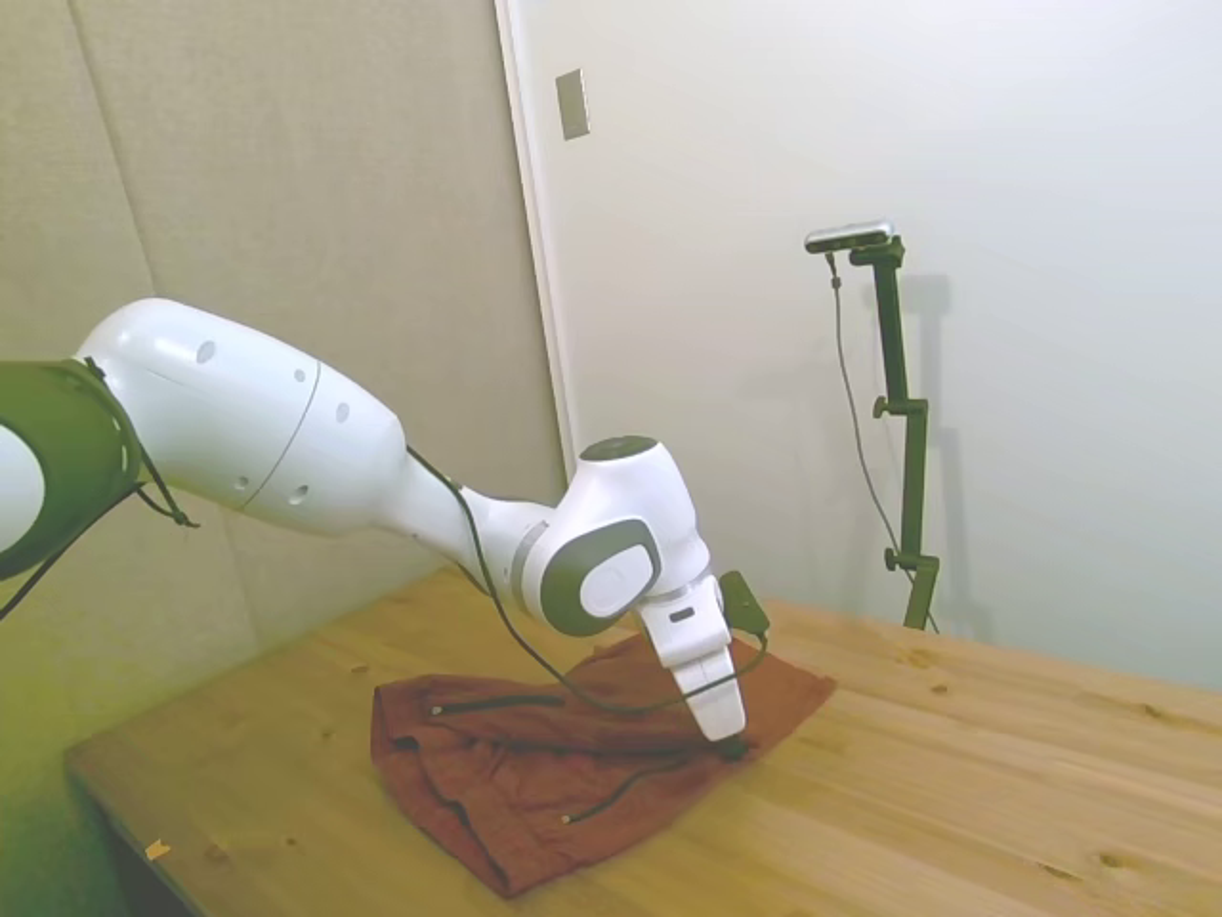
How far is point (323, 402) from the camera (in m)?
0.454
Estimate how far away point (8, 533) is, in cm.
32.7
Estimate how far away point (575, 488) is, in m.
0.618
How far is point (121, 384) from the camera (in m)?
0.393
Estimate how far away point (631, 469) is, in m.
0.609
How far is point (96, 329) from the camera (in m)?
0.410
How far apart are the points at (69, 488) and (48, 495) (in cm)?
0.9
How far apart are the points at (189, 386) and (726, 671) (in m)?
0.444
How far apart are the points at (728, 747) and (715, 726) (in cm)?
11.4
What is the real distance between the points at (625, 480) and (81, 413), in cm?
36.8
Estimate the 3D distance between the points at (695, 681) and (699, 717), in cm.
3.2
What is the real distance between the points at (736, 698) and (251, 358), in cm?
44.7
